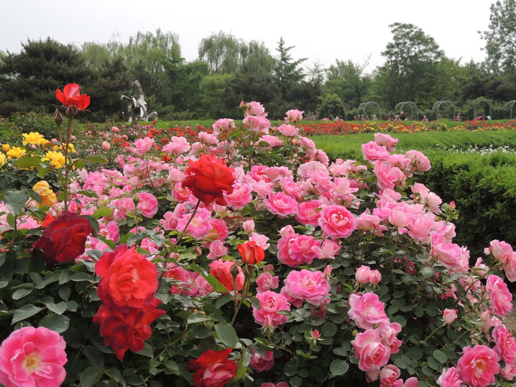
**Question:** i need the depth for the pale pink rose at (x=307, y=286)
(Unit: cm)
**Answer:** 124.7 cm

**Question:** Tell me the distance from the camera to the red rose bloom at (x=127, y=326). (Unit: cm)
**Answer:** 92.2 cm

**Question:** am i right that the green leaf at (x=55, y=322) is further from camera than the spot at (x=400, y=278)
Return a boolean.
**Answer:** False

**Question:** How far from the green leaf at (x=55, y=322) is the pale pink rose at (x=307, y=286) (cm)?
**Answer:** 51.8 cm

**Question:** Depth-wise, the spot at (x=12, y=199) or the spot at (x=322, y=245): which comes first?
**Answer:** The spot at (x=12, y=199)

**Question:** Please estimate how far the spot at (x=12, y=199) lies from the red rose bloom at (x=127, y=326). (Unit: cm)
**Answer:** 29.4 cm

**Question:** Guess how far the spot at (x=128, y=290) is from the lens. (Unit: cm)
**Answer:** 89.8 cm

